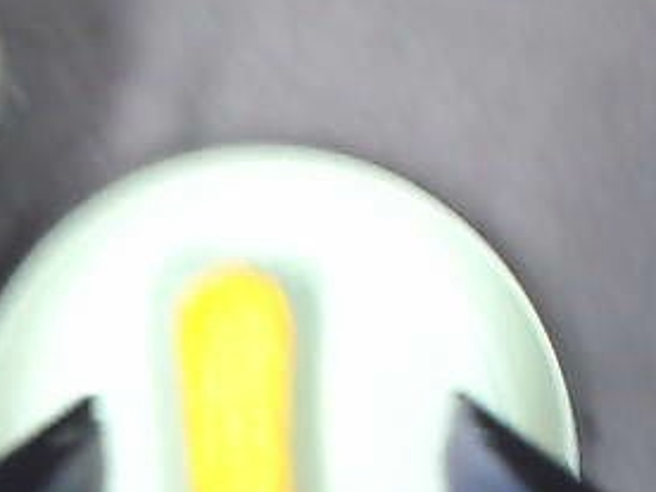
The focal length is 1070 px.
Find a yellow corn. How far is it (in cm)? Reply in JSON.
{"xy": [236, 336], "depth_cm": 34.8}
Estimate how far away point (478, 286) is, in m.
0.374
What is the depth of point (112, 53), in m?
0.437
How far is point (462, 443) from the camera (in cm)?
12.2
